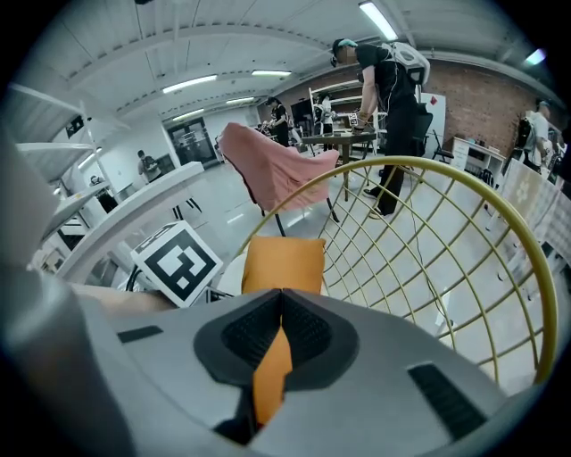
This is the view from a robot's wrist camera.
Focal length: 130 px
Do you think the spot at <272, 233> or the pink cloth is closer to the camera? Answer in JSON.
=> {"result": "pink cloth"}
